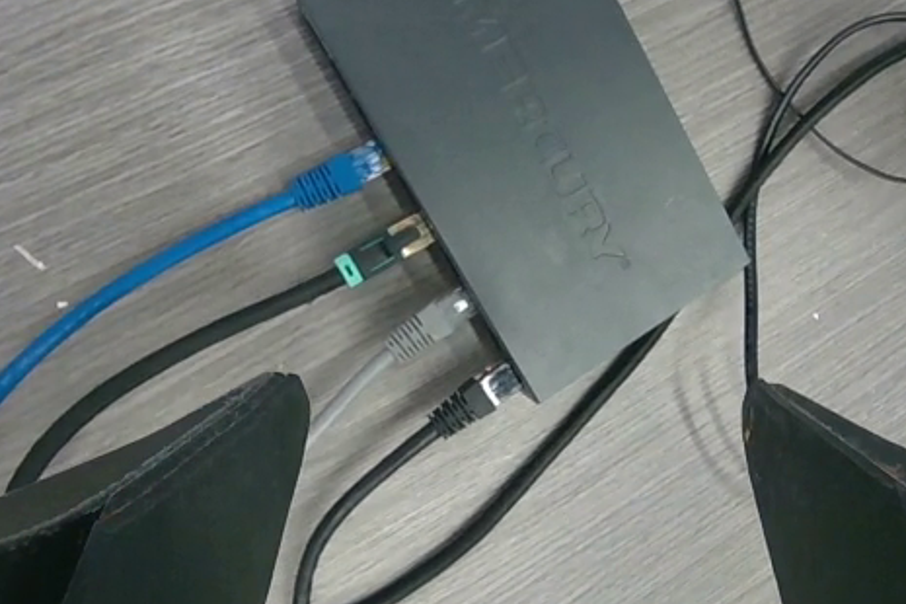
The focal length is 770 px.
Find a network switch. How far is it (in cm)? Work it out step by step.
Pixel: (521, 178)
Edges: (418, 200), (649, 62)
Size in pixels = sqrt((649 - 418)**2 + (200 - 62)**2) = 269 px
Actual size ~ 9.9 cm
Distance = focal length * actual size / size in pixels = 770 * 9.9 / 269 = 28.3 cm
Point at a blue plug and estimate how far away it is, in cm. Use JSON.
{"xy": [347, 178], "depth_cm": 25.8}
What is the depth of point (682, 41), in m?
0.313
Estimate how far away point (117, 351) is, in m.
0.258
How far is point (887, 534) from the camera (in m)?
0.090
